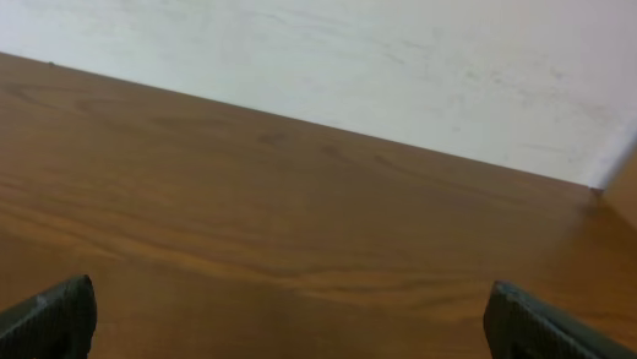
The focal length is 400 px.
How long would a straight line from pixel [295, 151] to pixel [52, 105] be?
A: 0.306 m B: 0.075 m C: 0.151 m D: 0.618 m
A
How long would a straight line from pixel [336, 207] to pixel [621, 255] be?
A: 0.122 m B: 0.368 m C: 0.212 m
B
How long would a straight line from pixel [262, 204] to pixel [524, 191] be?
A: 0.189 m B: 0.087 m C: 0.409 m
C
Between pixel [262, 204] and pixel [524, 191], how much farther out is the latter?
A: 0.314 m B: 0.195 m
B
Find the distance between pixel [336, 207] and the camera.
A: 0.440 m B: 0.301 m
A
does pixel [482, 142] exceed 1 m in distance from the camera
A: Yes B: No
B
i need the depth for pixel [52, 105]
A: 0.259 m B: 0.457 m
B
